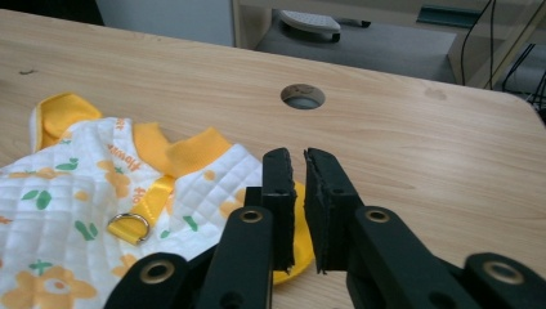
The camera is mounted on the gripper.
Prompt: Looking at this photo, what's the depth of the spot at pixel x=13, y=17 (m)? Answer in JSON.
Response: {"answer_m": 0.450}

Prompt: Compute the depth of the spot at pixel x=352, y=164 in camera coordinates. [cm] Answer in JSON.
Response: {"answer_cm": 24.3}

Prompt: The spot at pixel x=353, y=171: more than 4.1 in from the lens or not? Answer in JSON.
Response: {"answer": true}

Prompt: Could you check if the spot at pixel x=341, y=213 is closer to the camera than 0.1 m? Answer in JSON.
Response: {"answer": true}

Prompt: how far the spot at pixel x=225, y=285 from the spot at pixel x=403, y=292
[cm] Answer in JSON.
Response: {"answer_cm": 3.1}

